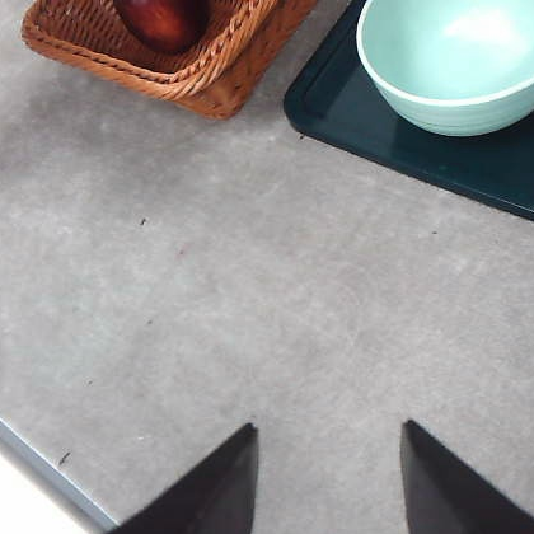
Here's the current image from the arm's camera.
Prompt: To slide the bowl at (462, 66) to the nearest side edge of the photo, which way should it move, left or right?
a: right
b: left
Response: a

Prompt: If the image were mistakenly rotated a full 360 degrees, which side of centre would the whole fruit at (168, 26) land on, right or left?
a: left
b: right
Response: a

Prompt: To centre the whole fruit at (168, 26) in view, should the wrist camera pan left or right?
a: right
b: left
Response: b

